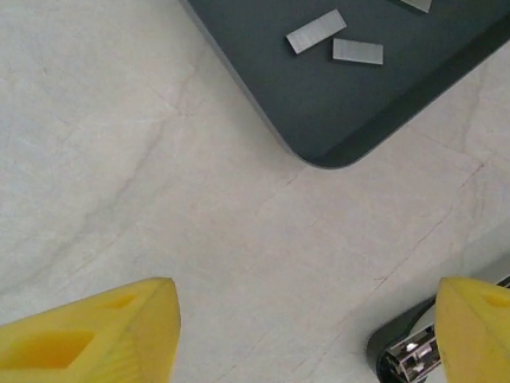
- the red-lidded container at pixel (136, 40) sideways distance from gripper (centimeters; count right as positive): red-lidded container not found
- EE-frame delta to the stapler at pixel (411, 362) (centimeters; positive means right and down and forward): +6, +14, +9
